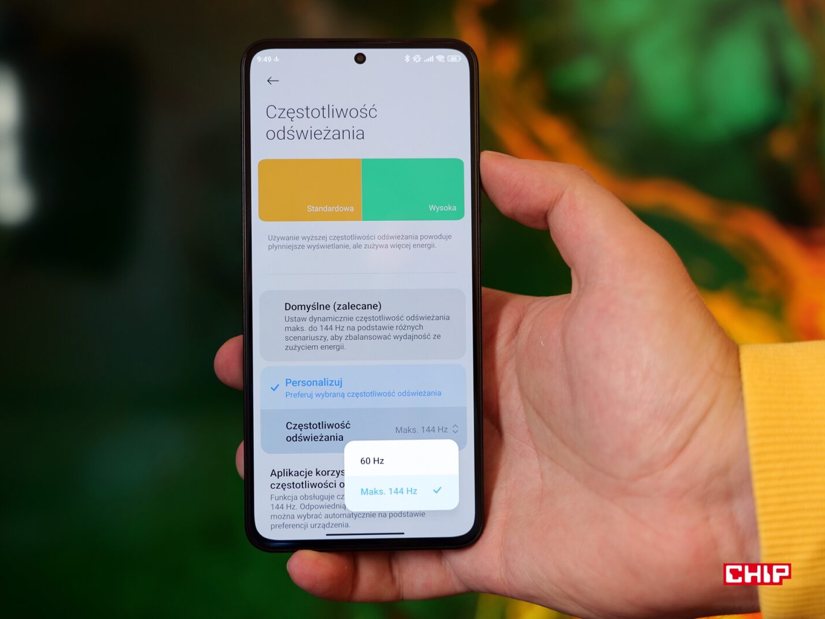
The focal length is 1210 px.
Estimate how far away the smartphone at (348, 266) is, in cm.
38.6
